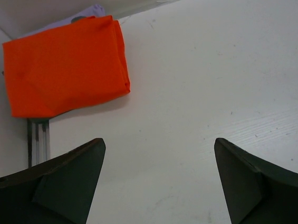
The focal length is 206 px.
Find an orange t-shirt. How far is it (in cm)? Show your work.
Pixel: (66, 64)
Edge pixels: (54, 28), (76, 108)
Size in pixels = √((76 − 54)² + (108 − 28)²) = 83 px
Physical size ≈ 18.6 cm
Distance from the camera = focal length × physical size / size in pixels = 206 × 18.6 / 83 = 46.2 cm
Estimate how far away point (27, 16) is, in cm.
53.8
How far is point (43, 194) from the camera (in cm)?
7.8
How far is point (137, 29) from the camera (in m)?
0.527
